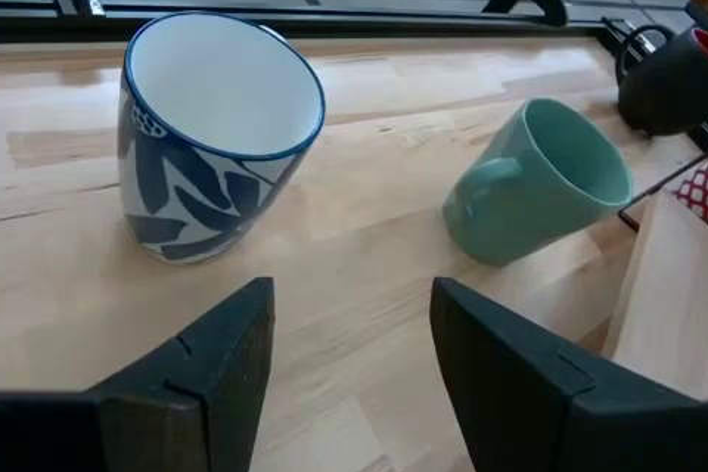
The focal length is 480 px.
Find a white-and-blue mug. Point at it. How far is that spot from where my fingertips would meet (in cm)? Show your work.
Where the fingertips would meet: at (360, 300), depth ~ 11.0 cm
White-and-blue mug: at (219, 132), depth ~ 25.1 cm
Ahead = object depth - fingertip depth = 25.1 - 11.0 = 14.1 cm
Right of the fingertips ~ -6.1 cm
Down from the fingertips ~ -6.3 cm
Total distance = sqrt(ahead**2 + right**2 + down**2) = sqrt(14.1**2 + (-6.1)**2 + (-6.3)**2) = 16.6 cm
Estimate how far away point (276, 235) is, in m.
0.296
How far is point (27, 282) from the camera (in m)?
0.224
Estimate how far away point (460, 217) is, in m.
0.339
